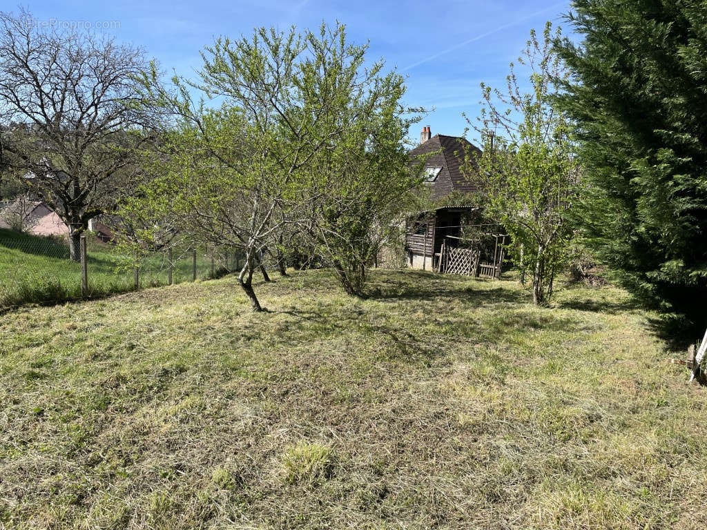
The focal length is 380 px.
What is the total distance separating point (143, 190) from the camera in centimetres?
615

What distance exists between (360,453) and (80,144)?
48.9 feet

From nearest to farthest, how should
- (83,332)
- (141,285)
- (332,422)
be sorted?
(332,422)
(83,332)
(141,285)

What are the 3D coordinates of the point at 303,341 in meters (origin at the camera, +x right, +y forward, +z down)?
(-0.72, 5.47, 1.11)

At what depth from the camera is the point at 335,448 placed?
307 centimetres

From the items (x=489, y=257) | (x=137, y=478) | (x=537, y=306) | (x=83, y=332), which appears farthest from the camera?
(x=489, y=257)

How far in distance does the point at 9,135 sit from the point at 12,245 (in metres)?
4.35

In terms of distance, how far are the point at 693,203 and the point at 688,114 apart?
102cm

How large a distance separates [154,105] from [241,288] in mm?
4760

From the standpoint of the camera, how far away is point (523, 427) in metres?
3.41

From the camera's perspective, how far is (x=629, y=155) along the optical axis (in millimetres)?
4695

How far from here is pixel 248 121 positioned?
645cm

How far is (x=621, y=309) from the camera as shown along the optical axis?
299 inches

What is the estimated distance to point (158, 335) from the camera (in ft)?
18.3

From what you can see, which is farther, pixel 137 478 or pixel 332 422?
pixel 332 422

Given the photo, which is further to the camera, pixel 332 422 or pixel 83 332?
pixel 83 332

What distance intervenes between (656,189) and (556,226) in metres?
4.08

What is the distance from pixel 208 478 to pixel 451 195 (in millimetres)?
13295

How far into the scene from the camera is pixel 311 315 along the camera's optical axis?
6.86 metres

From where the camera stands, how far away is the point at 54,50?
13258 mm

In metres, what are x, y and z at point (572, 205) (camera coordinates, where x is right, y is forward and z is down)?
(3.70, 6.38, -1.01)

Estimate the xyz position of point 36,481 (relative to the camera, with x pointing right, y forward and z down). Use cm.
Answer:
(-223, 266, 152)

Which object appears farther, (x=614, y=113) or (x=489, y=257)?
(x=489, y=257)
